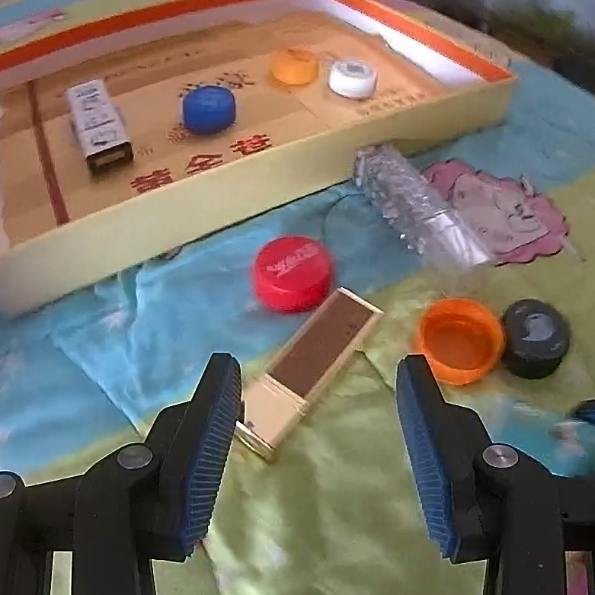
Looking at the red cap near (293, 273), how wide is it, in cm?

3.2

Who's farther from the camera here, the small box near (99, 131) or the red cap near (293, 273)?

small box

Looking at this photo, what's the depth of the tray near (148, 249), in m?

0.181

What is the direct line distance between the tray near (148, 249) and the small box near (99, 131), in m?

0.089

